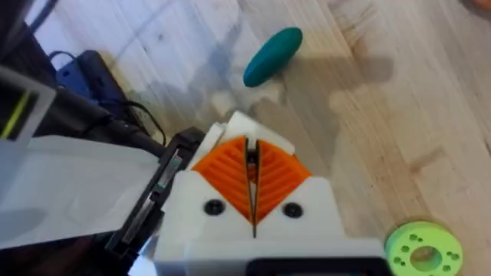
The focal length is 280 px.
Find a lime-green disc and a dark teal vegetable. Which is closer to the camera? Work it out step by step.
Lime-green disc: pixel (423, 249), depth ~ 37.4 cm
Dark teal vegetable: pixel (275, 54), depth ~ 32.3 cm
Comparison: 32.3 < 37.4
Answer: dark teal vegetable
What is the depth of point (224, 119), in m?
0.37
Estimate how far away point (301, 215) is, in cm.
11.7
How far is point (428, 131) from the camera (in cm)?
34.6
